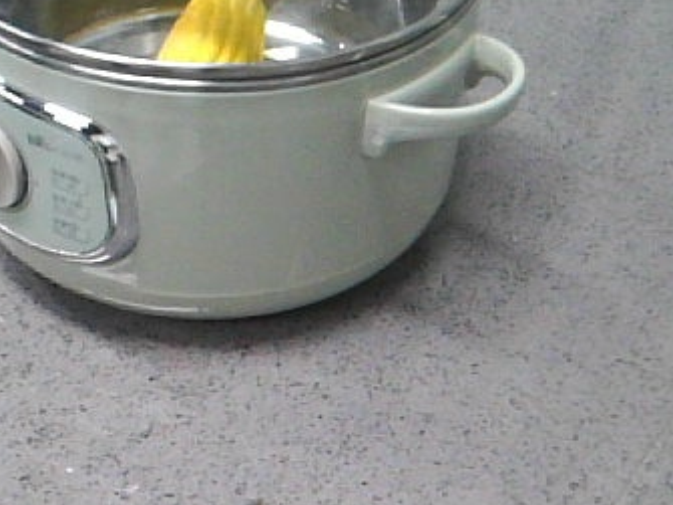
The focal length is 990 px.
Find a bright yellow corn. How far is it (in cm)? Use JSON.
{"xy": [215, 21], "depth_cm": 48.0}
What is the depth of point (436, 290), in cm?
47.8
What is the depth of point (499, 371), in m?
0.442
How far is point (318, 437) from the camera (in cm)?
41.5
